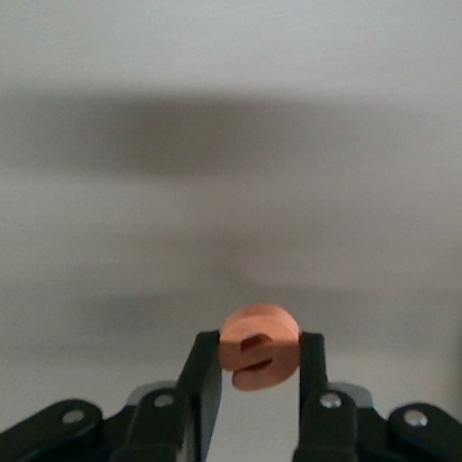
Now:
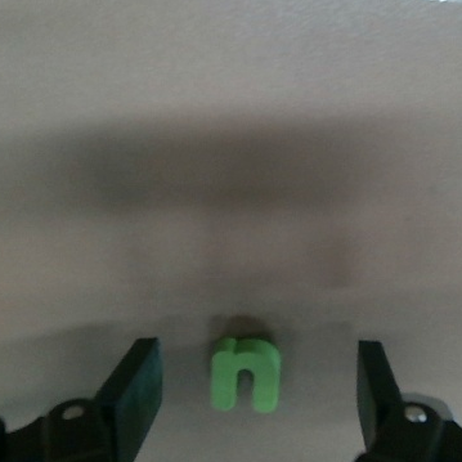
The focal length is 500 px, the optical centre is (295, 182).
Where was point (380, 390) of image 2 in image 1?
on the gripper
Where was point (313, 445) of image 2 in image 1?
out of view
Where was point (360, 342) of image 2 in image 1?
on the gripper
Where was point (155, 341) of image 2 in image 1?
on the gripper
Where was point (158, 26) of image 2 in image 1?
out of view
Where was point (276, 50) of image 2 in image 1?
out of view
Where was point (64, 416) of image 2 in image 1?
on the gripper
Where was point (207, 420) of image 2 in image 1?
out of view
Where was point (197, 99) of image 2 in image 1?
out of view
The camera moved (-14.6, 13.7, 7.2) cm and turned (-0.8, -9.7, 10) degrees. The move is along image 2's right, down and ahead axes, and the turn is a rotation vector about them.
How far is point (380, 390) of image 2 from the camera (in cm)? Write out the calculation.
Match in image 1: it moves with the camera, so can't triangulate
Depth ≈ 12.4 cm
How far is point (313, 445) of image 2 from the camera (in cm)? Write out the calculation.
Match in image 1: out of view, so can't triangulate
Depth ≈ 18.1 cm
